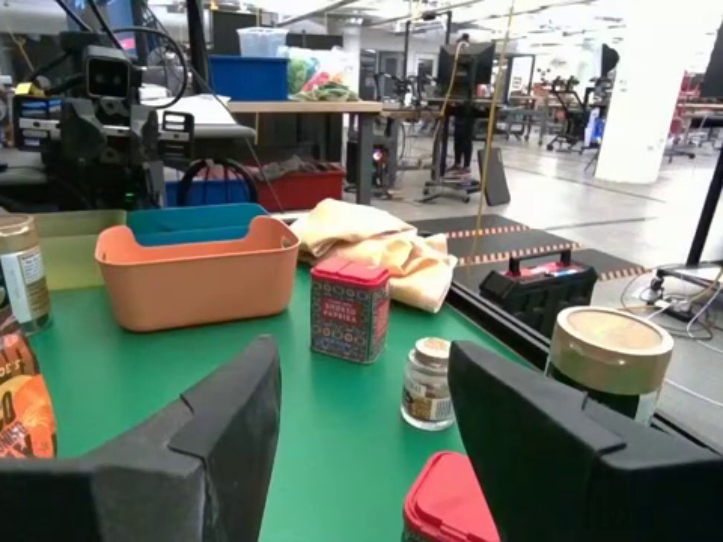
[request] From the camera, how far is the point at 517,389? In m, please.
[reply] ~0.079 m.
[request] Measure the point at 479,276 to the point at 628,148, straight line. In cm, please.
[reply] ~354.6 cm.
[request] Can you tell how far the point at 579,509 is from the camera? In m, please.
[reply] ~0.063 m.
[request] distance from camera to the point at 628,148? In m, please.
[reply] ~5.503 m.
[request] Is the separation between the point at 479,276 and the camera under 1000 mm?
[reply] No.
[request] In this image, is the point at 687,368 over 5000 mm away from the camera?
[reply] No.
